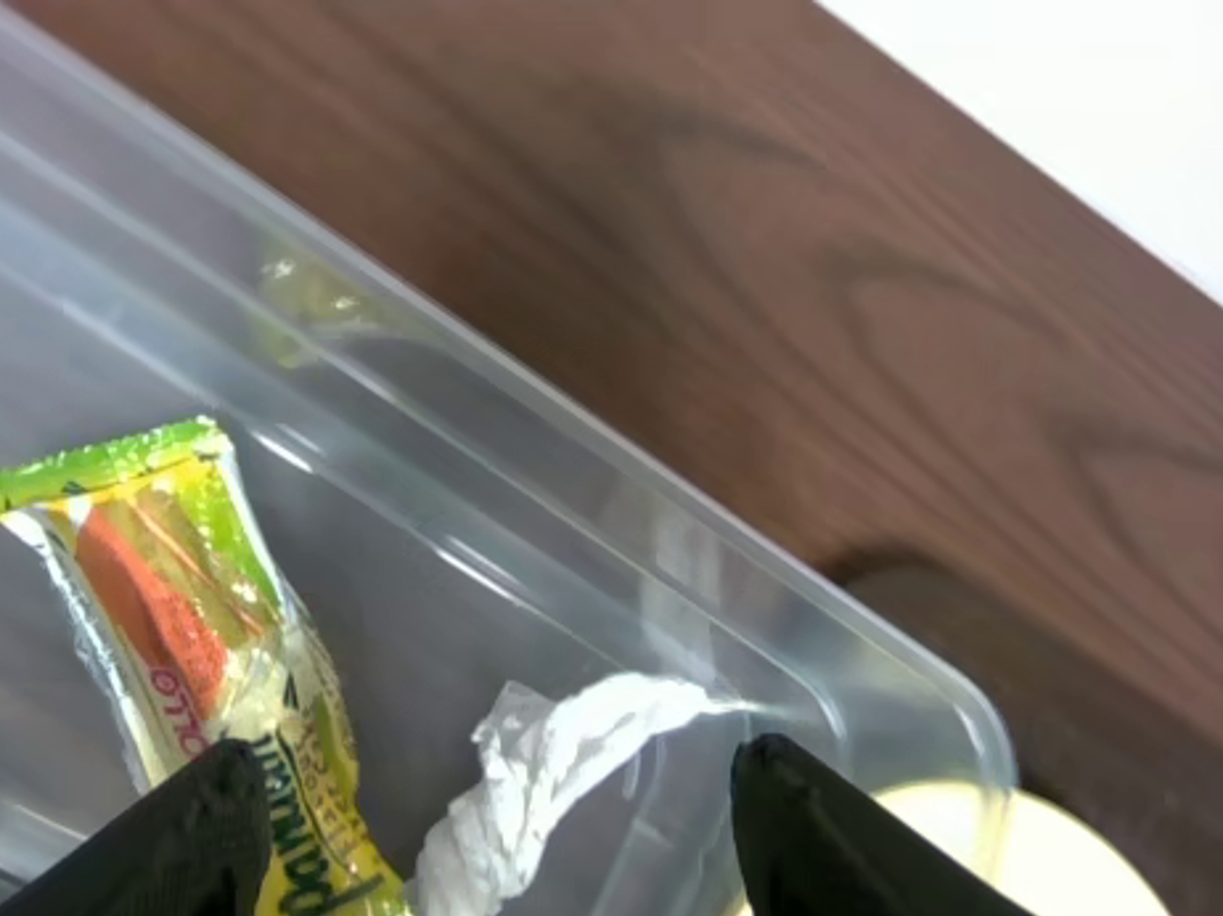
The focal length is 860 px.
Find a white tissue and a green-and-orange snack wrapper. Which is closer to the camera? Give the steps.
White tissue: at (554, 745), depth ≈ 20.8 cm
Green-and-orange snack wrapper: at (202, 652), depth ≈ 18.8 cm
Compare the depths: 18.8 < 20.8
Closer: green-and-orange snack wrapper
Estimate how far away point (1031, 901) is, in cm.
25.0
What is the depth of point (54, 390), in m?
0.21
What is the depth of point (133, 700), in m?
0.18
